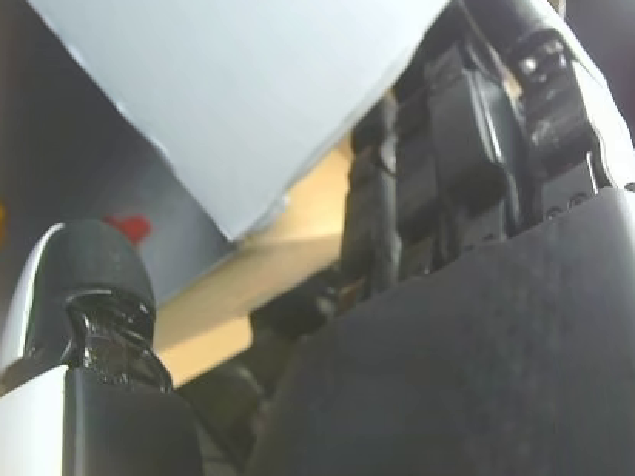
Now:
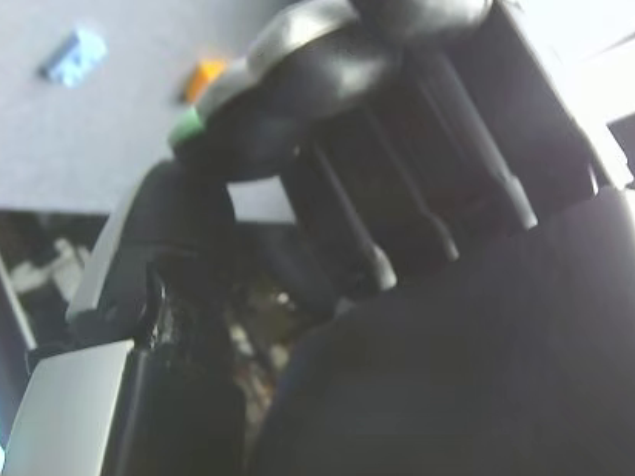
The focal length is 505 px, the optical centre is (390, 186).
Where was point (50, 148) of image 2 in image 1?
out of view
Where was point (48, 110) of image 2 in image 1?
out of view
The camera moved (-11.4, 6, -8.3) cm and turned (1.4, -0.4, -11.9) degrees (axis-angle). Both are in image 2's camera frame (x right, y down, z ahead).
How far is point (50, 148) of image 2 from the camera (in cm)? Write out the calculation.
Match in image 1: out of view, so can't triangulate
Estimated depth ≈ 35.2 cm
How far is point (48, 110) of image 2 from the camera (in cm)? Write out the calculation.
Match in image 1: out of view, so can't triangulate
Estimated depth ≈ 32.1 cm
